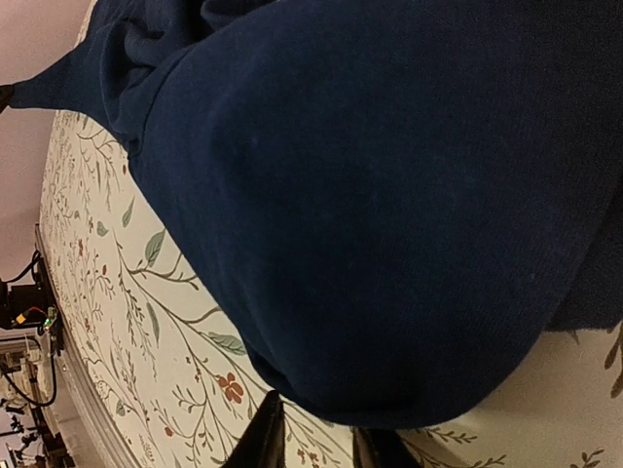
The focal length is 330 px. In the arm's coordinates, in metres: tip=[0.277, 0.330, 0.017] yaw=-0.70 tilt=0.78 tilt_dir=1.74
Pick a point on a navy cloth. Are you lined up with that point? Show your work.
Navy cloth: at (384, 177)
Going straight down, the gripper lands at: (317, 402)
Error right in the image ≈ 0.025 m
Error up in the image ≈ 0.064 m
Image right, in the arm's axes = (cos(yaw), sin(yaw)) = (cos(-0.70), sin(-0.70)) = (0.765, -0.644)
Image up, in the arm's axes = (-sin(yaw), cos(yaw)) = (0.644, 0.765)
Move = error right * image right + error up * image up = 0.025 * (0.765, -0.644) + 0.064 * (0.644, 0.765) = (0.060, 0.033) m
Target = tip + move = (0.277, 0.330) + (0.060, 0.033) = (0.337, 0.363) m
Length of the move = sqrt(0.060^2 + 0.033^2) = 0.068 m
Lined up (within 0.02 m)? 0.068 >= 0.02, so no
